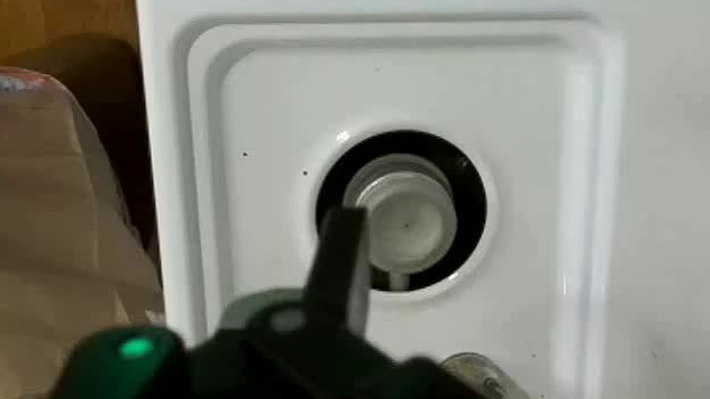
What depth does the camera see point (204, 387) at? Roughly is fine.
114 mm
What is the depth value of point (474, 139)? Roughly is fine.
479 mm
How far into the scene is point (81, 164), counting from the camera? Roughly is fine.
772 mm
